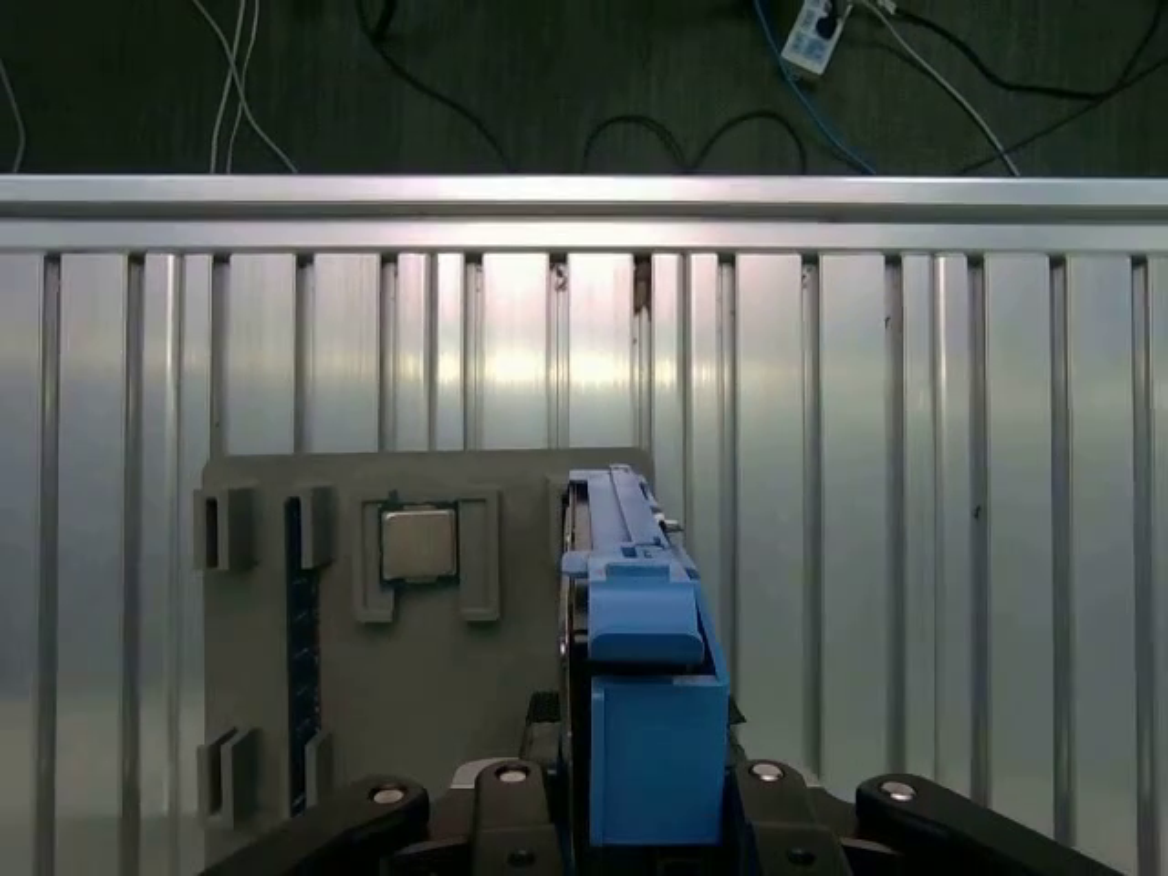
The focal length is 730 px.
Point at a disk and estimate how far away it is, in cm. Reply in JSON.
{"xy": [639, 677], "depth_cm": 11.4}
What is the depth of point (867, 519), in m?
0.341
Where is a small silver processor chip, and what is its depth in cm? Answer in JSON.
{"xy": [417, 541], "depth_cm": 32.1}
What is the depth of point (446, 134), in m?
1.186
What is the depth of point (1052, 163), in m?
1.208
